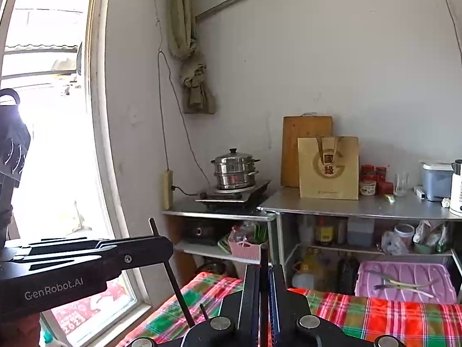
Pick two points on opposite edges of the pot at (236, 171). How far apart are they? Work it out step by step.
Actual span ~ 23.4 cm
Edge pixels: (214, 170), (254, 166)
Apparent span = sqrt((254 - 214)**2 + (170 - 166)**2) = 40 px
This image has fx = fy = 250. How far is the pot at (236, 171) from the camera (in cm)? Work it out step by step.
Depth = focal length * actual span / apparent span = 250 * 23.4 / 40 = 146.2 cm
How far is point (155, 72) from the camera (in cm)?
128.4
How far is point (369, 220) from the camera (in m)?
1.353
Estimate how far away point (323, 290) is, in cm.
155.6
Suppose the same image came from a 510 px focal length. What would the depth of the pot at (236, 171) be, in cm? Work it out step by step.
Depth = focal length * actual span / apparent span = 510 * 23.4 / 40 = 298.4 cm
